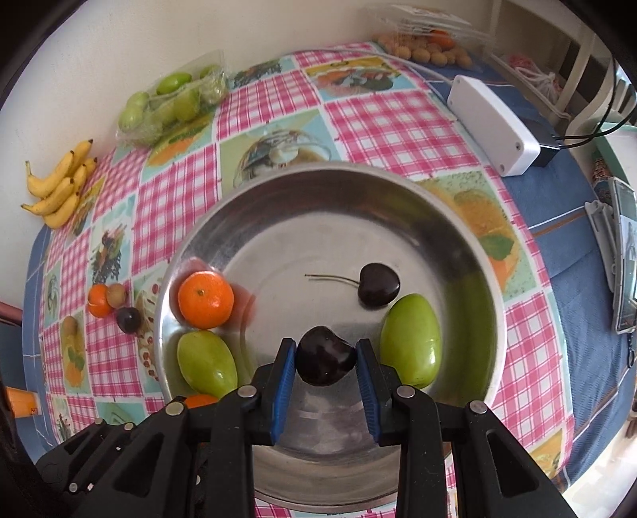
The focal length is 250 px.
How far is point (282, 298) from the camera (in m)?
0.173
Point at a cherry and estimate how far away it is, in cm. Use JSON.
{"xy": [326, 357], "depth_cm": 10.8}
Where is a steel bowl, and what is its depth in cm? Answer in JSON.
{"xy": [279, 223], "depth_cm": 18.2}
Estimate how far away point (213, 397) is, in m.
0.138
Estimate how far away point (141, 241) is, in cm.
21.3
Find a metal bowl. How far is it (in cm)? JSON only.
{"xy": [279, 191], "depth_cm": 16.9}
